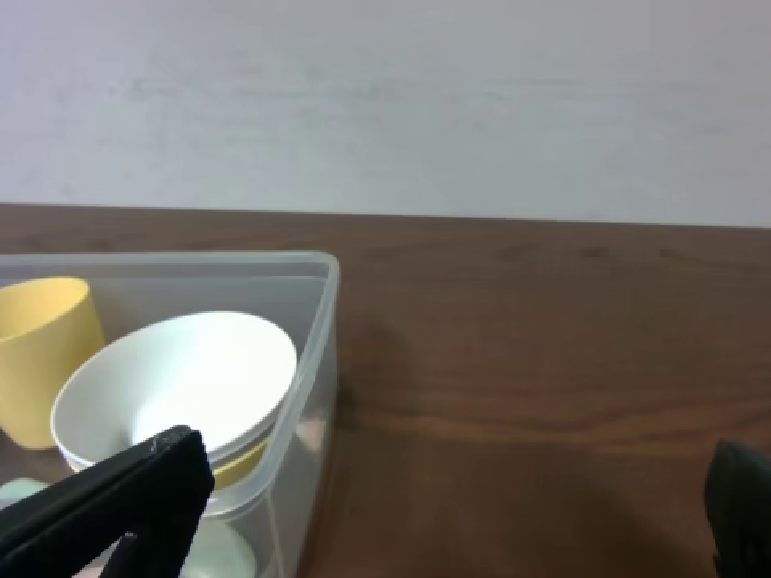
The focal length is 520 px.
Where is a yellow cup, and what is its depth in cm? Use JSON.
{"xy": [34, 352], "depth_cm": 27.0}
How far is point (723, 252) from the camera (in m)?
0.540
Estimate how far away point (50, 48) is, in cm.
55.4
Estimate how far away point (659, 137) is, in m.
0.553
